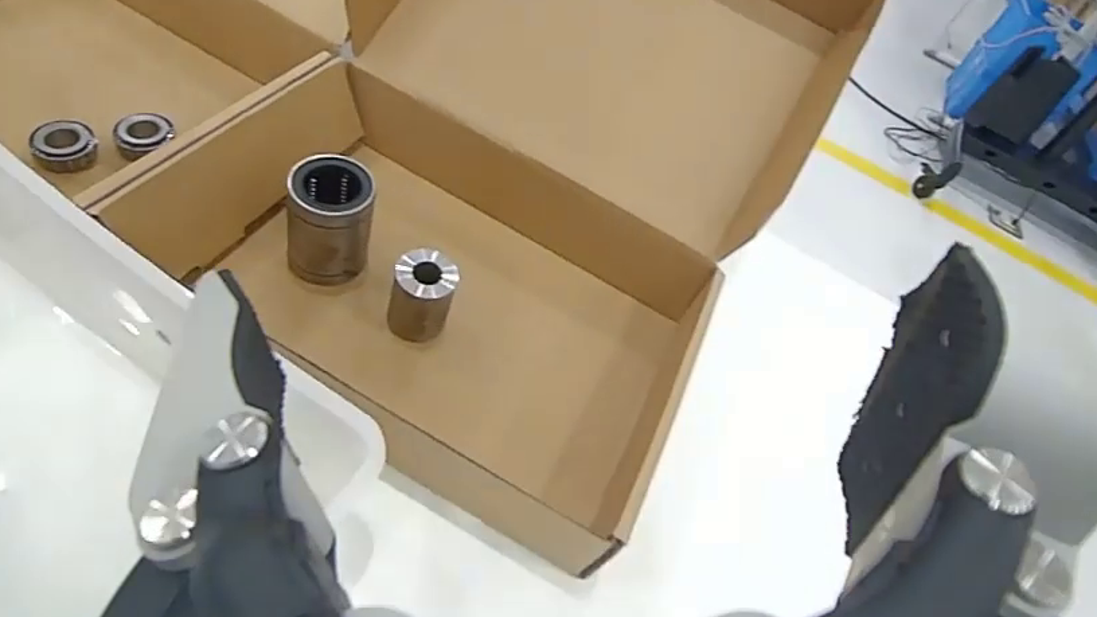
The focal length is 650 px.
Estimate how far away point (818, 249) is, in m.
1.617
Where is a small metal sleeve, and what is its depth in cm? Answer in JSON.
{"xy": [428, 280], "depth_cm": 39.9}
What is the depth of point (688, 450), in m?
0.427
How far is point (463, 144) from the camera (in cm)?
46.7
